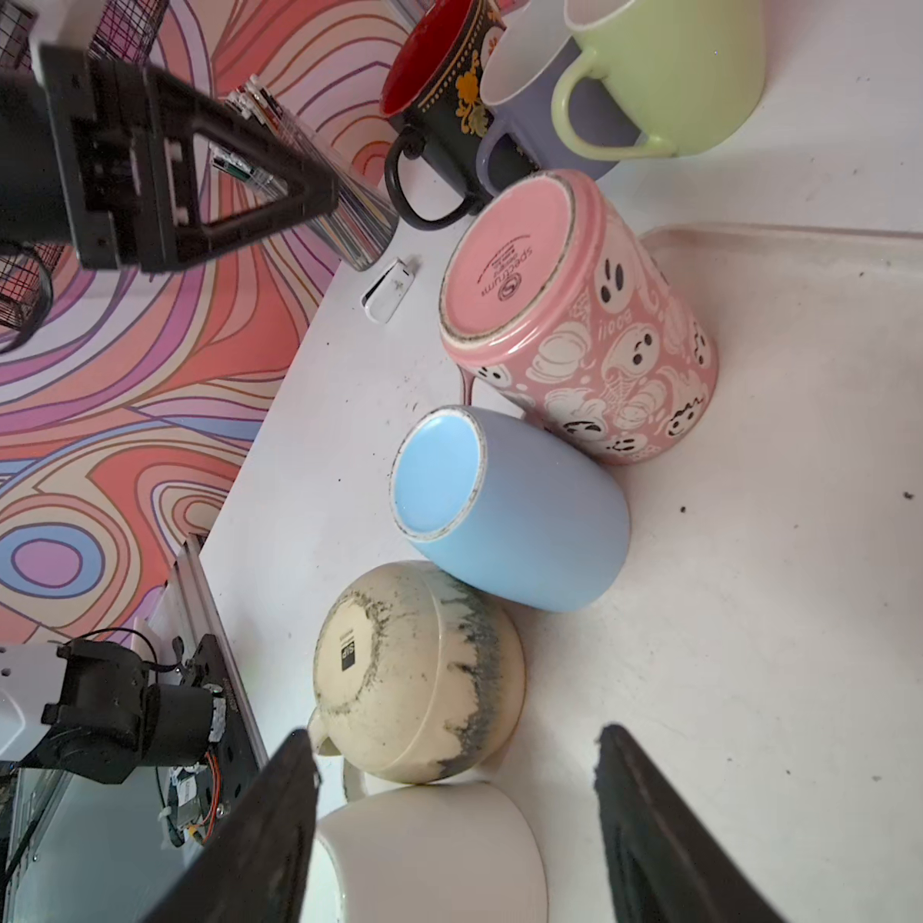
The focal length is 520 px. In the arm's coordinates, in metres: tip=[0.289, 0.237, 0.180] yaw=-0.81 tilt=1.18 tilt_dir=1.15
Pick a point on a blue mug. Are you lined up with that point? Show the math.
Blue mug: at (513, 512)
Where the gripper would land if lowered straight down: (734, 776)
Gap right in the image: about -0.034 m
Gap up in the image: about 0.088 m
Image right, in the arm's axes = (cos(yaw), sin(yaw)) = (cos(-0.81), sin(-0.81)) = (0.689, -0.724)
Image up, in the arm's axes = (-sin(yaw), cos(yaw)) = (0.724, 0.689)
Move = gap right * image right + gap up * image up = -0.034 * (0.689, -0.724) + 0.088 * (0.724, 0.689) = (0.040, 0.085) m
Target = tip + move = (0.289, 0.237) + (0.040, 0.085) = (0.329, 0.322) m
Length of the move = sqrt(0.040^2 + 0.085^2) = 0.094 m
Lined up (within 0.02 m)? 0.094 >= 0.02, so no
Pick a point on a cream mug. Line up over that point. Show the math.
Cream mug: at (417, 671)
Where the gripper would land if lowered straight down: (734, 776)
Gap right in the image: about -0.099 m
Gap up in the image: about 0.040 m
Image right, in the arm's axes = (cos(yaw), sin(yaw)) = (cos(-0.81), sin(-0.81)) = (0.689, -0.724)
Image up, in the arm's axes = (-sin(yaw), cos(yaw)) = (0.724, 0.689)
Move = gap right * image right + gap up * image up = -0.099 * (0.689, -0.724) + 0.040 * (0.724, 0.689) = (-0.039, 0.099) m
Target = tip + move = (0.289, 0.237) + (-0.039, 0.099) = (0.250, 0.336) m
Length of the move = sqrt((-0.039)^2 + 0.099^2) = 0.106 m
Already lined up (within 0.02 m)? 0.106 >= 0.02, so no
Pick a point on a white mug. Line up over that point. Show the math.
White mug: at (432, 854)
Where the gripper would land if lowered straight down: (734, 776)
Gap right in the image: about -0.105 m
Gap up in the image: about -0.023 m
Image right, in the arm's axes = (cos(yaw), sin(yaw)) = (cos(-0.81), sin(-0.81)) = (0.689, -0.724)
Image up, in the arm's axes = (-sin(yaw), cos(yaw)) = (0.724, 0.689)
Move = gap right * image right + gap up * image up = -0.105 * (0.689, -0.724) + (-0.023) * (0.724, 0.689) = (-0.089, 0.060) m
Target = tip + move = (0.289, 0.237) + (-0.089, 0.060) = (0.200, 0.297) m
Length of the move = sqrt((-0.089)^2 + 0.060^2) = 0.107 m
Already lined up (within 0.02 m)? 0.107 >= 0.02, so no
